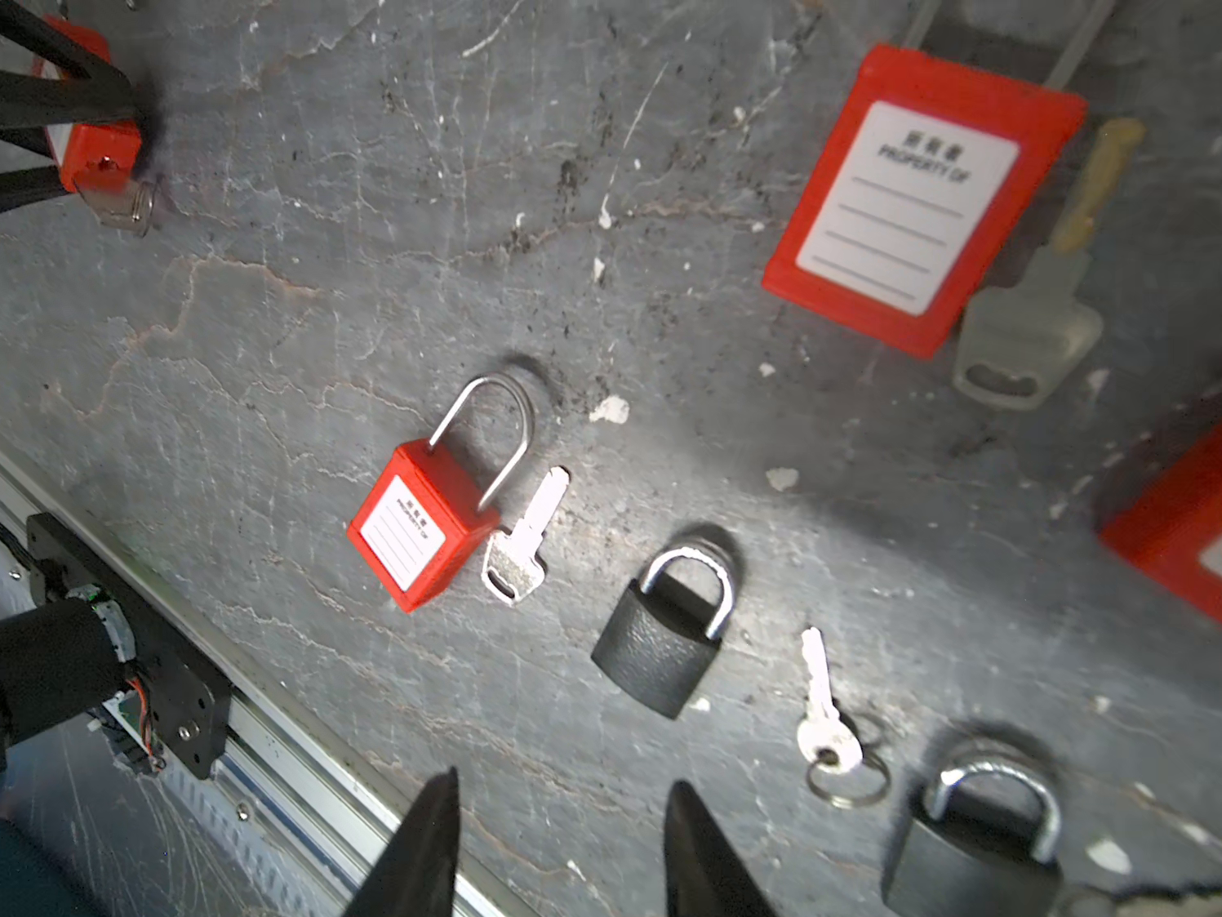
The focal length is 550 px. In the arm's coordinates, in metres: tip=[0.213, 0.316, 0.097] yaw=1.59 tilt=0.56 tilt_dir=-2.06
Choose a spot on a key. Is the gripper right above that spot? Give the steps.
Key: pixel (129, 202)
Where the gripper would land: (676, 626)
Gap right in the picture ~ -0.253 m
Gap up in the picture ~ 0.135 m
Picture right, in the arm's axes = (cos(yaw), sin(yaw)) = (cos(1.59), sin(1.59)) = (-0.019, 1.000)
Picture up, in the arm's axes = (-sin(yaw), cos(yaw)) = (-1.000, -0.019)
Move = gap right * picture right + gap up * picture up = -0.253 * (-0.019, 1.000) + 0.135 * (-1.000, -0.019) = (-0.130, -0.256) m
New position = tip + move = (0.213, 0.316) + (-0.130, -0.256) = (0.083, 0.060) m
Length of the move = sqrt((-0.130)**2 + (-0.256)**2) = 0.287 m
Lined up (within 0.02 m)? 0.287 >= 0.02, so no
